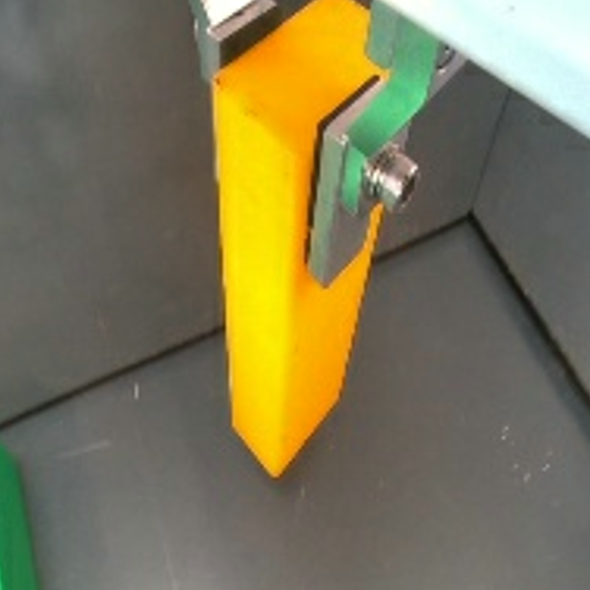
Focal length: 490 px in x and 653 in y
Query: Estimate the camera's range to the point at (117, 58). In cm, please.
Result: about 26.0 cm
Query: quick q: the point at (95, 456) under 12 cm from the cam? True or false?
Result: false
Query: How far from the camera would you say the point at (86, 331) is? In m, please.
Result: about 0.274 m
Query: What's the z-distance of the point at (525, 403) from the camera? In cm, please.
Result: about 30.5 cm
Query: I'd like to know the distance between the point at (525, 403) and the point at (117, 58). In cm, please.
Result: about 27.9 cm
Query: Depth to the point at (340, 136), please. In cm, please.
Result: about 12.0 cm
